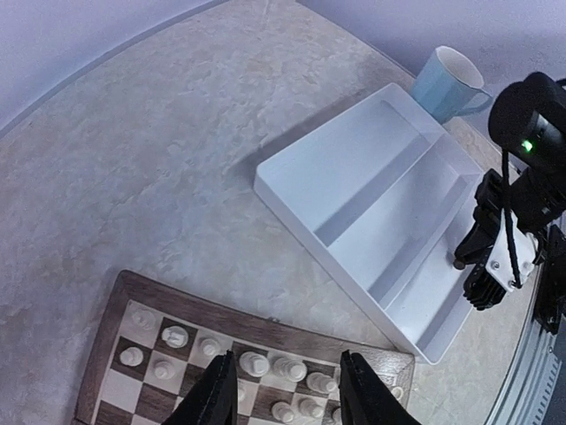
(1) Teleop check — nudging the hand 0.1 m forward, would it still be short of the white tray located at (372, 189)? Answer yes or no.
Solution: yes
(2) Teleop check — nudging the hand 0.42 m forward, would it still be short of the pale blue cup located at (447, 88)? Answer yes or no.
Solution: no
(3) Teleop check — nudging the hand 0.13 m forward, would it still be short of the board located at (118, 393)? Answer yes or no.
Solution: no
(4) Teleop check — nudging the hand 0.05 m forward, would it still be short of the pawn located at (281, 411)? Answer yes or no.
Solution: yes
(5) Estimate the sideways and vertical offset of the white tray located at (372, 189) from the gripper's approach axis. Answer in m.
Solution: To line the gripper up with the white tray located at (372, 189) in its own frame, it should move 0.105 m right and 0.046 m down.
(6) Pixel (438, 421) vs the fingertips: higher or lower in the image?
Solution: Pixel (438, 421) is lower in the image.
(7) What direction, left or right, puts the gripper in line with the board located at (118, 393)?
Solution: Relative to the end effector, the board located at (118, 393) falls on the left.
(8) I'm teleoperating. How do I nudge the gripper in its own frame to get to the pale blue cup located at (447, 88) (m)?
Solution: The hand-frame displacement from the fingertips to the pale blue cup located at (447, 88) is 0.214 m right, 0.081 m up and 0.321 m forward.
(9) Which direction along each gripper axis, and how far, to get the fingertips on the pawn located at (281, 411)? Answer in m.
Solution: The hand-frame displacement from the fingertips to the pawn located at (281, 411) is 0.003 m left, 0.152 m down and 0.063 m forward.
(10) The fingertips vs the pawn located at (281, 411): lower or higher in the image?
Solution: In the image, the fingertips appear higher than the pawn located at (281, 411).
